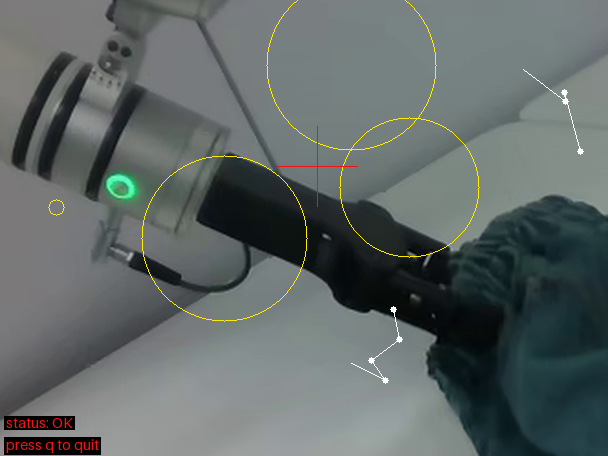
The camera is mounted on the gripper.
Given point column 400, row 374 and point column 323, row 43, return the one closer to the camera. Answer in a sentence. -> Checking point column 400, row 374 against point column 323, row 43, the one with less depth is point column 400, row 374.
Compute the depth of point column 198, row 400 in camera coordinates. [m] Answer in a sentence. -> In this image, the depth of point column 198, row 400 is roughly 0.686 m.
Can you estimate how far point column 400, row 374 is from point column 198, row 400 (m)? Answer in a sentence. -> Going straight from point column 198, row 400 to point column 400, row 374 covers 0.154 m.
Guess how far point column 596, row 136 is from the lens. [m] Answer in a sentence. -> The distance between the lens and point column 596, row 136 is 0.778 m.
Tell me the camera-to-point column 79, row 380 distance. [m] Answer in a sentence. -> Point column 79, row 380 is at a depth of 0.826 m.
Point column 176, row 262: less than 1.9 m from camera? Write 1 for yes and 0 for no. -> 1
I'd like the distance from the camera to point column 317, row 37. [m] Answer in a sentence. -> Point column 317, row 37 lies at roughly 0.859 m from the camera.
